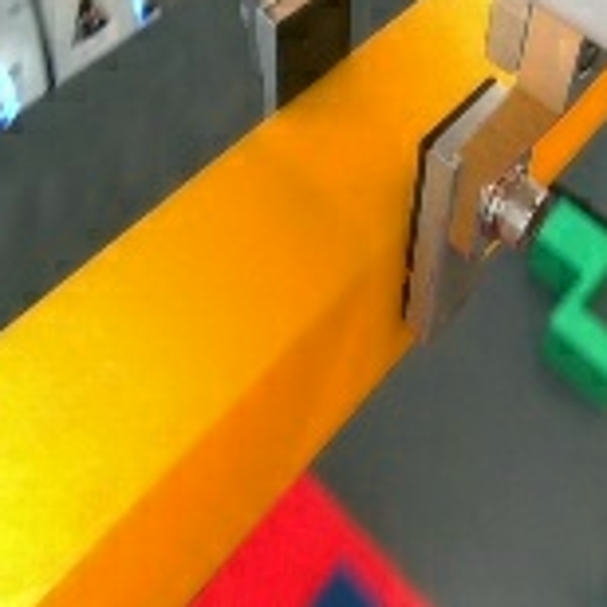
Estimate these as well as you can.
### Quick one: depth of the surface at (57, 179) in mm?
417

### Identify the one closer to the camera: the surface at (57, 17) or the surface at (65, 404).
surface at (65, 404)

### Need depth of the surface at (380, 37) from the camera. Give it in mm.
171

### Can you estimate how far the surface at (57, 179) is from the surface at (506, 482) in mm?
351

